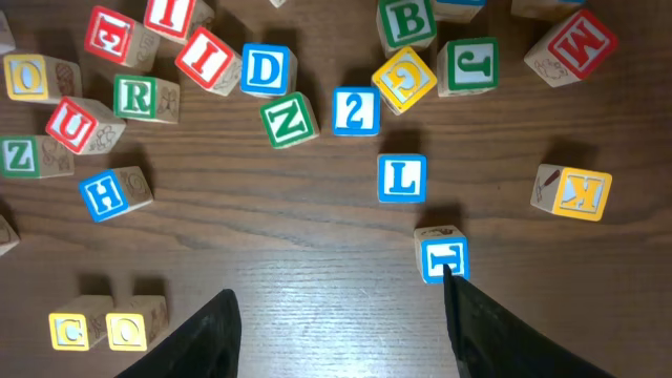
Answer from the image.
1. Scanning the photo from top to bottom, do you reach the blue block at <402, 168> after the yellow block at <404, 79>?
yes
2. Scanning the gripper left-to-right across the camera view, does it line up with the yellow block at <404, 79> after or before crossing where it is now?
after
